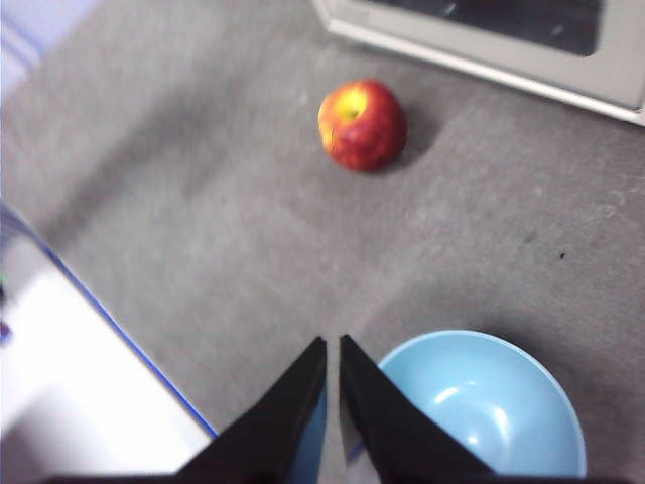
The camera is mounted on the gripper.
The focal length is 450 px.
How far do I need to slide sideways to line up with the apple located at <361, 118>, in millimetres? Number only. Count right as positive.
24
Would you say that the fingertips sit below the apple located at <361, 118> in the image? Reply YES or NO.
YES.
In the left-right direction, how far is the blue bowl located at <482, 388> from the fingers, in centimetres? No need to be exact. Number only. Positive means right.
10
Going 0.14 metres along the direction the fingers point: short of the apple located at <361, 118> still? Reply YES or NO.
YES.
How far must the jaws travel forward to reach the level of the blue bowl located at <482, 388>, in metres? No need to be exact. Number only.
0.14
